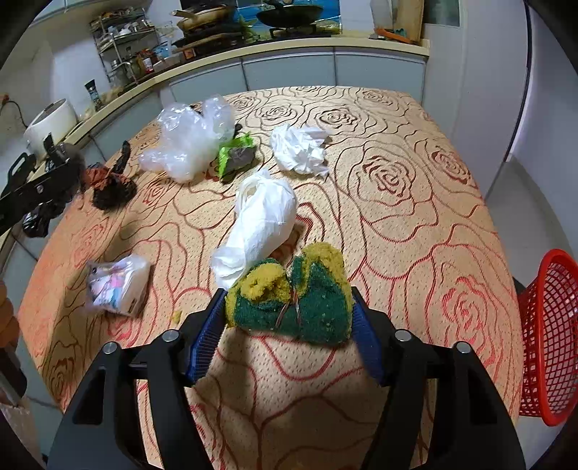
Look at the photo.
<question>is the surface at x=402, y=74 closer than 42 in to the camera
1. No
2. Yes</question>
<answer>2. Yes</answer>
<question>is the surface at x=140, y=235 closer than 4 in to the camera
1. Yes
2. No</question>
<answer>2. No</answer>
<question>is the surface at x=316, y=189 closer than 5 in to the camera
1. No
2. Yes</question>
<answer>1. No</answer>
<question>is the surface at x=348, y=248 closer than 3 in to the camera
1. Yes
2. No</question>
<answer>2. No</answer>
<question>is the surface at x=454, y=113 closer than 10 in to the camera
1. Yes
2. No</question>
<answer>2. No</answer>
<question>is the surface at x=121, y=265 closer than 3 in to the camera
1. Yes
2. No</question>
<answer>2. No</answer>
